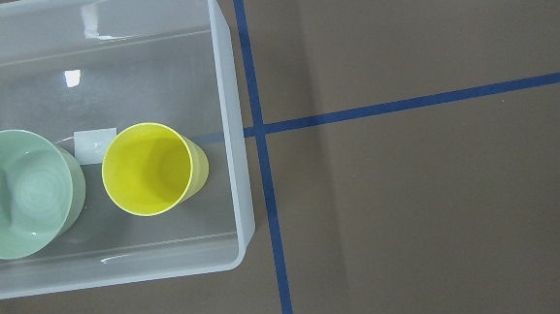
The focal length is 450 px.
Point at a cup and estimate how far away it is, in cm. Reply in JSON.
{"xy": [153, 168], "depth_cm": 43.9}
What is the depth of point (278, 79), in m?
0.452
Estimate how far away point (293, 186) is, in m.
0.441
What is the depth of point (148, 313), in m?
0.437
